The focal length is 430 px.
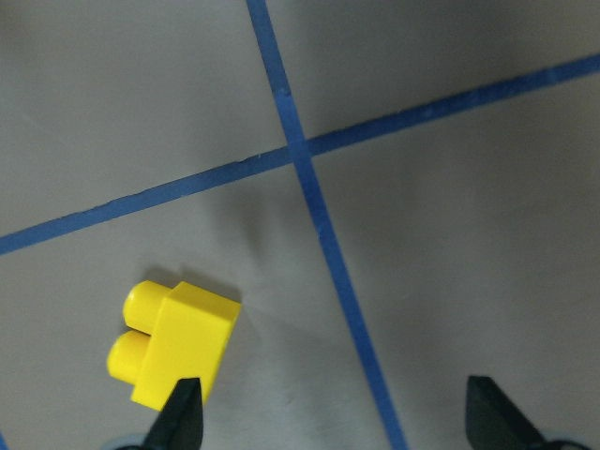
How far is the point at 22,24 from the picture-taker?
231mm

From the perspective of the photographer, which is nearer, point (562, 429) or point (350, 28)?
point (350, 28)

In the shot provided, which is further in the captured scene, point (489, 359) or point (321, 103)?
point (489, 359)

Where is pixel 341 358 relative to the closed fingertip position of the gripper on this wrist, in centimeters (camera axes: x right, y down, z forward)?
(1.1, 2.0, 9.4)

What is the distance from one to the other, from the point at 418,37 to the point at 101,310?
9.18 inches

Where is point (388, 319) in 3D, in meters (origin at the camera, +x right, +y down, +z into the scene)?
(0.049, 0.053, 0.250)

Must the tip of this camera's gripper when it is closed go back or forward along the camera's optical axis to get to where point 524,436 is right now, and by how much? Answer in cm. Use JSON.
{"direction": "back", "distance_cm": 5.0}

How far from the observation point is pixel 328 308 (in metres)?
0.25

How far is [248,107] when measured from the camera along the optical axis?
0.768ft

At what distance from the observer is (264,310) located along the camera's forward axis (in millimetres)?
252

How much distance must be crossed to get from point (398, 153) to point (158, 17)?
146mm

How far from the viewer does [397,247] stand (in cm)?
24.3

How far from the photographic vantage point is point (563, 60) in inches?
8.87

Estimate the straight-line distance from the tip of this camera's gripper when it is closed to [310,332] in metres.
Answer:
0.09

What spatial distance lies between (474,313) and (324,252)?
0.09 meters

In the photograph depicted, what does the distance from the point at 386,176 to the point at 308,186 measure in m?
0.04

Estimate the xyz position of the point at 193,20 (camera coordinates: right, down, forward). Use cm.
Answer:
(-5.7, -10.8, 22.8)

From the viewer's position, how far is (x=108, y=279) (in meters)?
0.25

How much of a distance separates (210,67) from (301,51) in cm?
4.9

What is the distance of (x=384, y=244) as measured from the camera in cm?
24.3

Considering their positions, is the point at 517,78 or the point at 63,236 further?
the point at 63,236

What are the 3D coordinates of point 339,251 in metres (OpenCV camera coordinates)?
(0.021, 0.014, 0.245)

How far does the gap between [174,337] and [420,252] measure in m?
0.14

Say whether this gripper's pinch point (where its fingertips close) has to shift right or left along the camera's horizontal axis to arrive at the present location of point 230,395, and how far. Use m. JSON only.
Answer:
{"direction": "left", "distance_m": 0.056}

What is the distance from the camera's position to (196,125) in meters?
0.24
